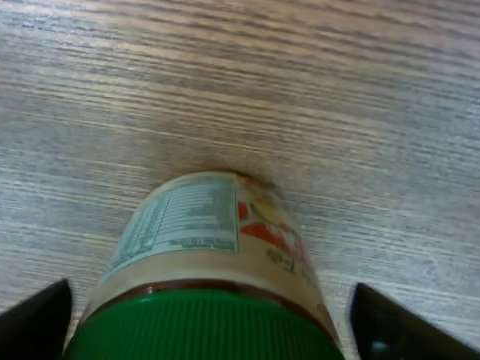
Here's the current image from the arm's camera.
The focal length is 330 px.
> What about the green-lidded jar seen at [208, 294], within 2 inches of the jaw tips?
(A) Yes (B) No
A
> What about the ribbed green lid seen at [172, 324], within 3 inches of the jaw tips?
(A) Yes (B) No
A
